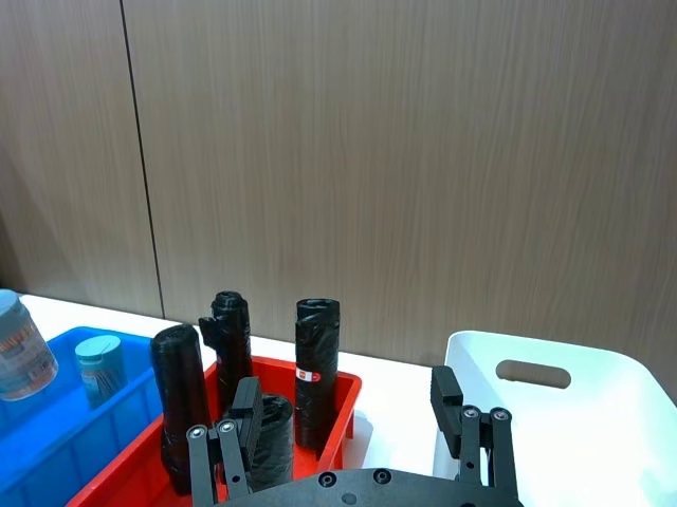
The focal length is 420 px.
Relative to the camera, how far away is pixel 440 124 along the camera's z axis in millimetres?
516

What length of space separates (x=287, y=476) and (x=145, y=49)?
24.11 inches

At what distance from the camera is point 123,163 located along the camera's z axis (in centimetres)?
67.2

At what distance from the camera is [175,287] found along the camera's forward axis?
717 millimetres

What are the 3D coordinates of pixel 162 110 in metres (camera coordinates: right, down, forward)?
(-0.262, -0.217, 0.624)

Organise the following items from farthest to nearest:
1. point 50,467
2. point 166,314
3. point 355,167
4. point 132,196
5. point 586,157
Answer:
1. point 166,314
2. point 132,196
3. point 355,167
4. point 586,157
5. point 50,467

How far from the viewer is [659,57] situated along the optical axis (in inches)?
17.05

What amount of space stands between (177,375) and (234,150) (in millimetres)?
360

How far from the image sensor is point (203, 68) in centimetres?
58.7

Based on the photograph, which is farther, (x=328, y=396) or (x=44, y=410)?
(x=44, y=410)

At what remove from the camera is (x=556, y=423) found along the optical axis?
1.549 feet

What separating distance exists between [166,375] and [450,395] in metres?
0.287

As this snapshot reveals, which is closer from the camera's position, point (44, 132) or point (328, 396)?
point (328, 396)

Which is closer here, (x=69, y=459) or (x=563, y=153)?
(x=69, y=459)

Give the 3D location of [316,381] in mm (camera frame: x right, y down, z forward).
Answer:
(-20, 132, 429)

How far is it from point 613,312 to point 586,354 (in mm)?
111

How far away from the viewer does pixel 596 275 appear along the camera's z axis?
1.682 feet

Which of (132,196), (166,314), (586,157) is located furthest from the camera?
(166,314)

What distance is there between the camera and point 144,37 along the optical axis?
598 millimetres

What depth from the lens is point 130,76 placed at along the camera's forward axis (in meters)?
0.620

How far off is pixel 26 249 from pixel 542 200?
894 mm

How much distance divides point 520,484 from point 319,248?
37.6 centimetres

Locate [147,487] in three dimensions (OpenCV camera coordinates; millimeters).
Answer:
(-173, 214, 377)
